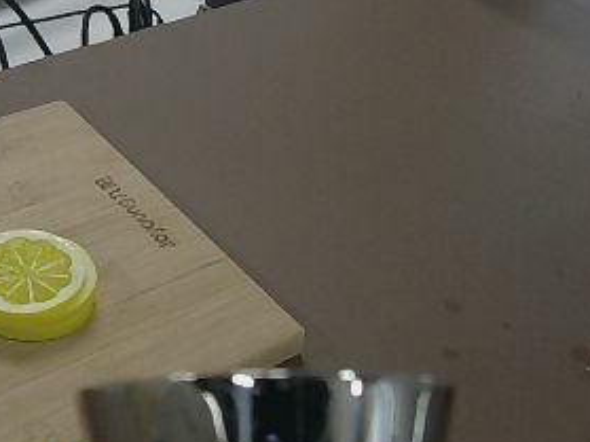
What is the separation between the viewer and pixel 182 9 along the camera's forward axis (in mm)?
995

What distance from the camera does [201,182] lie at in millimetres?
598

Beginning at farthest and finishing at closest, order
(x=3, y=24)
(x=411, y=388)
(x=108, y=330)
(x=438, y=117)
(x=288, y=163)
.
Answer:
(x=3, y=24), (x=438, y=117), (x=288, y=163), (x=108, y=330), (x=411, y=388)

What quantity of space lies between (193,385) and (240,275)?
0.402 m

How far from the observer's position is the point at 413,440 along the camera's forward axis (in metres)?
0.117

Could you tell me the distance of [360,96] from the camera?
0.707 metres

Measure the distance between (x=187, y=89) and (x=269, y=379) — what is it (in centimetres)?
58.0

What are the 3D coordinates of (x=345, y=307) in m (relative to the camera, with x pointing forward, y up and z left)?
(0.535, -0.046, -0.027)

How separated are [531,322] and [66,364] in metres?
0.255

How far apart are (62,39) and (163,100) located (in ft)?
0.886

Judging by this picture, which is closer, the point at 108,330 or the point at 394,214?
the point at 108,330

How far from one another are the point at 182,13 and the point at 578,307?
56.0 centimetres

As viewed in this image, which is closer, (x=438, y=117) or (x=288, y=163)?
(x=288, y=163)

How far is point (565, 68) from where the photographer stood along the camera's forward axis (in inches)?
30.95

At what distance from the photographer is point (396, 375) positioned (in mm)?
504

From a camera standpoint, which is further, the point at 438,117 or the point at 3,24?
the point at 3,24

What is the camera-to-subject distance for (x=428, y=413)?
0.391 ft

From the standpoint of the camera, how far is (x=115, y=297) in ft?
1.597

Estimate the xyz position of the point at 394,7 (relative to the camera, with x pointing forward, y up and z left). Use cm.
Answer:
(82.8, 17.7, -8.1)

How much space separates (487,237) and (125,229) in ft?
0.719

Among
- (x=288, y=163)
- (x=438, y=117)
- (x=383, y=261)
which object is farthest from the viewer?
(x=438, y=117)

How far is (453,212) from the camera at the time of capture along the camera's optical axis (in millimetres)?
618

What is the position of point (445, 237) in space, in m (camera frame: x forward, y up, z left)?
(0.598, -0.010, -0.088)
